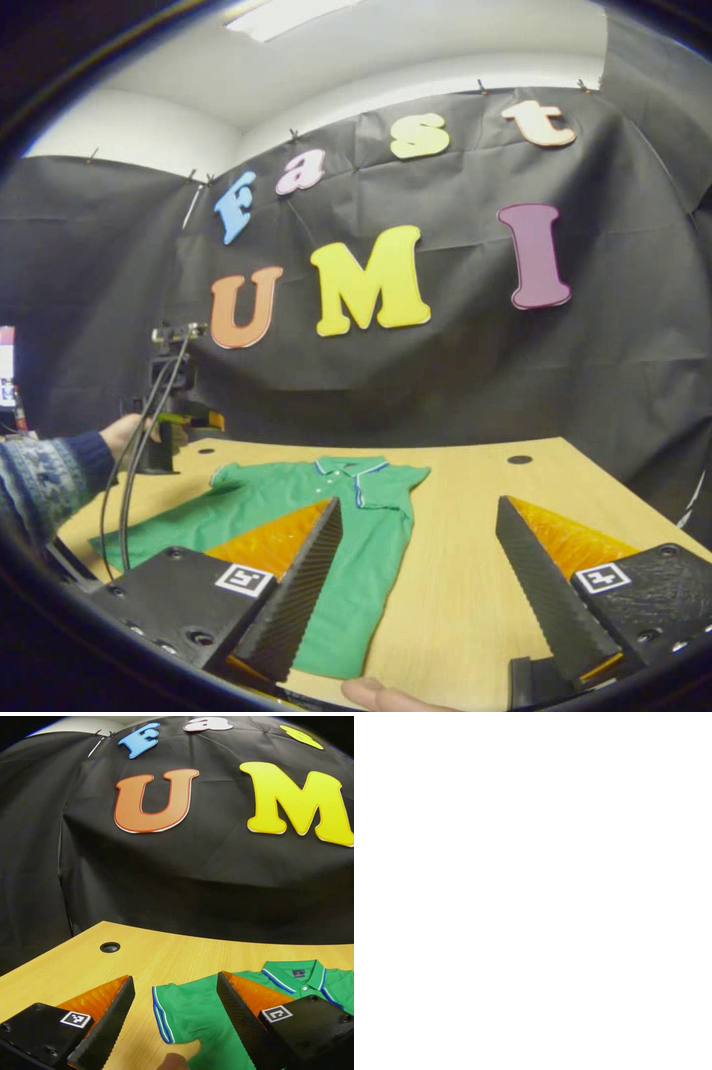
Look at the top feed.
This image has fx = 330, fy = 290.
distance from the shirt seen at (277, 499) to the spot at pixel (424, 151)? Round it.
roughly 1.14 m
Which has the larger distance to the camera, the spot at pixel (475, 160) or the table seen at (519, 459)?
I'd go with the spot at pixel (475, 160).
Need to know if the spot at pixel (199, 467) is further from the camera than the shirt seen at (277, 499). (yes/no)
Yes
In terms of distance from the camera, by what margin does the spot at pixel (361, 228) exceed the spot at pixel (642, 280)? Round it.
By about 0.40 m.
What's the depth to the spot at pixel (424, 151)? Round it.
Maybe 0.81 m.
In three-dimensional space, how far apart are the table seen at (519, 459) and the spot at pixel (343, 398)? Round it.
Best guess: 0.52 m.
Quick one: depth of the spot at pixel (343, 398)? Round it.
I'd estimate 0.91 m.
